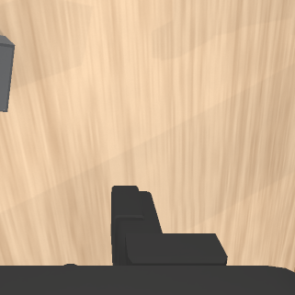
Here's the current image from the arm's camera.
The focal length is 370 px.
farther from viewpoint the surface at (x=159, y=167) vs the surface at (x=229, y=205): the surface at (x=229, y=205)
range the surface at (x=159, y=167) to the surface at (x=229, y=205): 0.089 m
est. distance the surface at (x=159, y=34) to the surface at (x=210, y=138): 0.092 m
the surface at (x=220, y=116) farther than the surface at (x=25, y=150) by: 0.064 m
estimated depth of the surface at (x=273, y=177): 0.337 m
straight-line distance the surface at (x=25, y=150) to the surface at (x=273, y=177): 0.221 m
the surface at (x=159, y=34) z-depth: 0.227 m
the surface at (x=210, y=138) camera distance: 0.283 m
